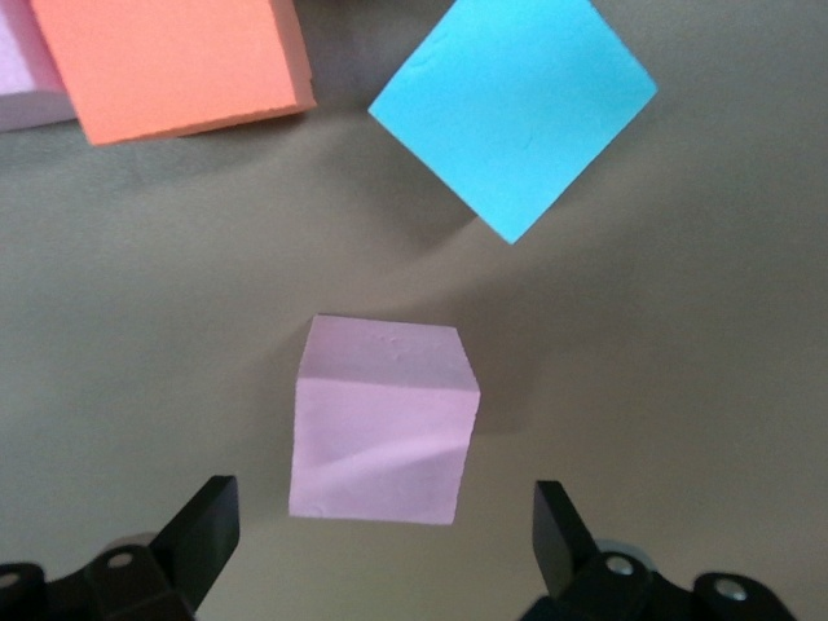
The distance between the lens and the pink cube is 18 cm.
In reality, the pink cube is 6 cm wide.
